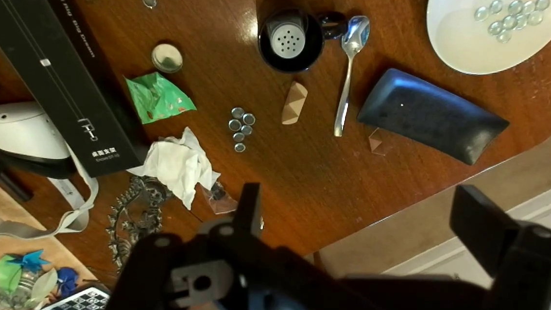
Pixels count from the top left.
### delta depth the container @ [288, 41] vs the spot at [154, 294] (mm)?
337 mm

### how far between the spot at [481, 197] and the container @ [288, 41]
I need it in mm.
330 mm

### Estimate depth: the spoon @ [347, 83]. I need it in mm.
558 mm

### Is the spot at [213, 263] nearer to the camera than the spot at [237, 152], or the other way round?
The spot at [213, 263]

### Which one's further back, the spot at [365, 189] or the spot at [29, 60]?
The spot at [365, 189]

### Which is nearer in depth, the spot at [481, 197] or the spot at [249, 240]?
The spot at [249, 240]

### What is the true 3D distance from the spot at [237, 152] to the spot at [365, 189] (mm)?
263 mm

